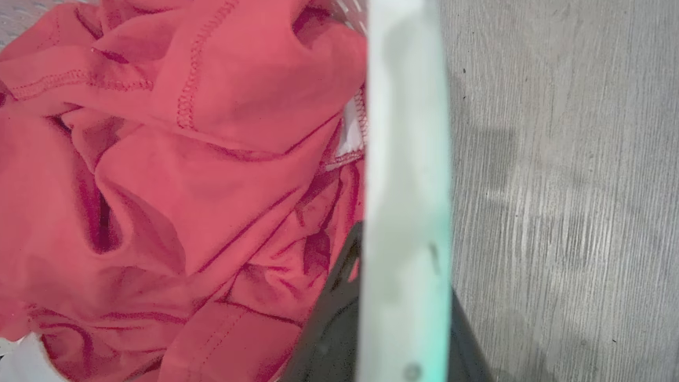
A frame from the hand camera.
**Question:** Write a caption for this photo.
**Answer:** Pinkish-red stitched cloth bundled next to a grey wood-grain surface, seen past a blurry gripper.

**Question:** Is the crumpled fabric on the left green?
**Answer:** No, it's pinkish-red.

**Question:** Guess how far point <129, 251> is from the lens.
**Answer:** 15.5 centimetres.

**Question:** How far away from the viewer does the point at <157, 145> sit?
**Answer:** 14.7 centimetres.

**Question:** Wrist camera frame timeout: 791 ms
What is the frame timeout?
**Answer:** The frame timeout is 791 ms.

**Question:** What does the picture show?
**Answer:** A close-up view of crumpled pinkish-red fabric in a white basket beside a grey wood-grain surface, with a blurry pale strip and dark gripper parts in front.

